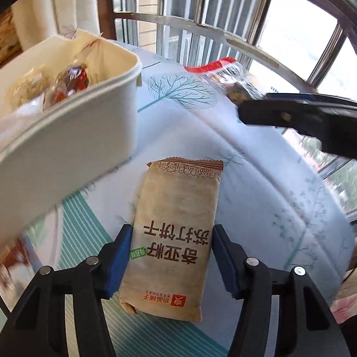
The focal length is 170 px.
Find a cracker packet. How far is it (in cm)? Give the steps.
Position in the image: (174, 233)
Endpoints: (132, 231), (211, 242)
Size in the image = sqrt((211 - 132)**2 + (242 - 231)**2) = 80 px
True size ~ 5.3 cm
Depth = focal length * true size / size in the image = 170 * 5.3 / 80 = 11.3 cm
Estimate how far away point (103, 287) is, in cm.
6.1
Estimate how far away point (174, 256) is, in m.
0.102
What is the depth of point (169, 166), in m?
0.126
